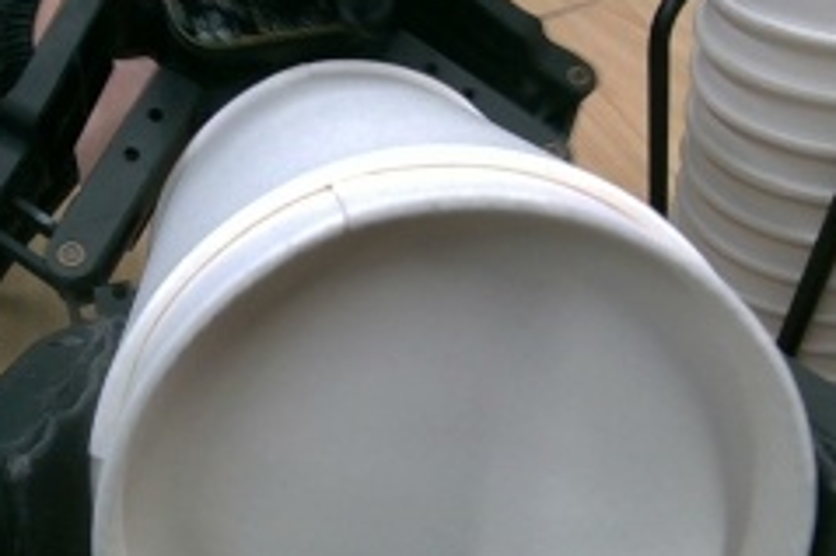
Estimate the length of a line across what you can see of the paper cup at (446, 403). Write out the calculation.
Actual size ≈ 6.1 cm
Edges: (103, 403), (799, 403)
Size in pixels = 799 - 103 = 696 px
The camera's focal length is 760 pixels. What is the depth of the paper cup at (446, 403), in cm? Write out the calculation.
Depth = focal length * actual size / size in pixels = 760 * 6.1 / 696 = 6.7 cm
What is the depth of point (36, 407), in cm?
7.4
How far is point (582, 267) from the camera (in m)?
0.06
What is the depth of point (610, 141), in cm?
38.5
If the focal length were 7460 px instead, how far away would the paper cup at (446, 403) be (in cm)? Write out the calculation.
Depth = focal length * actual size / size in pixels = 7460 * 6.1 / 696 = 65.4 cm
